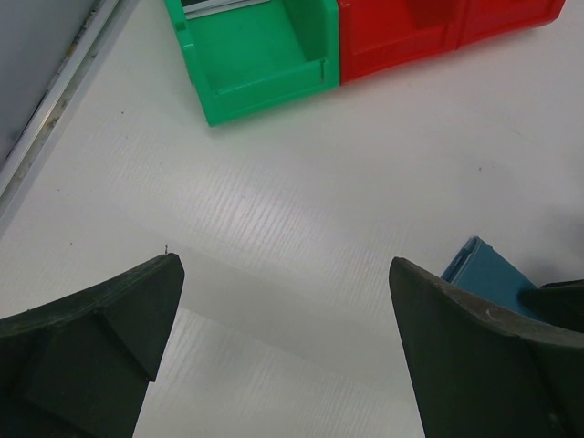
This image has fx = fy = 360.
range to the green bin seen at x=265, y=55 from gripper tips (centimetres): 25.6
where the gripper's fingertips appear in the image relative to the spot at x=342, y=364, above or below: above
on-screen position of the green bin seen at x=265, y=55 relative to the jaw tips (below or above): above
